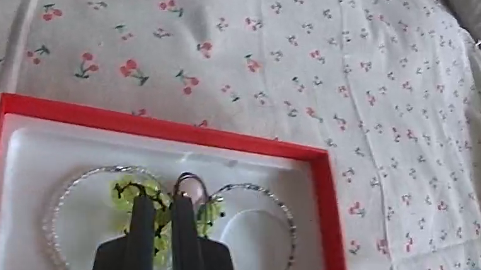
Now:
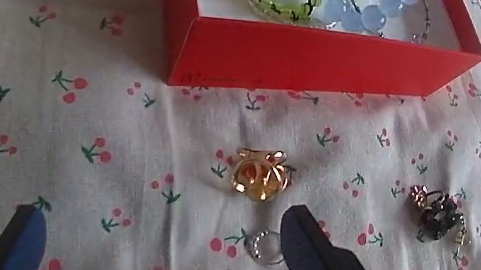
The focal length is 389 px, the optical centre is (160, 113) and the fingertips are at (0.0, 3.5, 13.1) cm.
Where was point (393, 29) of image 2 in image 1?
[247, 266]
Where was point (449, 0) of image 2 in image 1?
[324, 210]
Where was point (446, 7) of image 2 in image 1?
[319, 219]
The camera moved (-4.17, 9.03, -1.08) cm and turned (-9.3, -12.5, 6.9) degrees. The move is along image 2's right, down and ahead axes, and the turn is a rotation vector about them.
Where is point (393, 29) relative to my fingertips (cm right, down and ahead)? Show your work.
Match in image 1: (247, 266)
Lens distortion: too large to triangulate
Estimated depth ≈ 18.4 cm
Right of the camera ≈ 12.9 cm
Down from the camera ≈ -4.7 cm
From the fingertips = (right, down, depth) − fingertips = (12.9, -4.7, 18.4) − (0.0, 3.5, 13.1) = (12.9, -8.2, 5.3) cm
Between the fingers? no
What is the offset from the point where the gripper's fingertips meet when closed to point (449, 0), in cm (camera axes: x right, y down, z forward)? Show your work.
Match in image 1: (324, 210)
Lens distortion: too large to triangulate
Estimated depth ≈ 18.6 cm
Right of the camera ≈ 18.1 cm
Down from the camera ≈ -7.0 cm
From the fingertips = (right, down, depth) − fingertips = (18.1, -7.0, 18.6) − (0.0, 3.5, 13.1) = (18.1, -10.5, 5.5) cm
Between the fingers? no
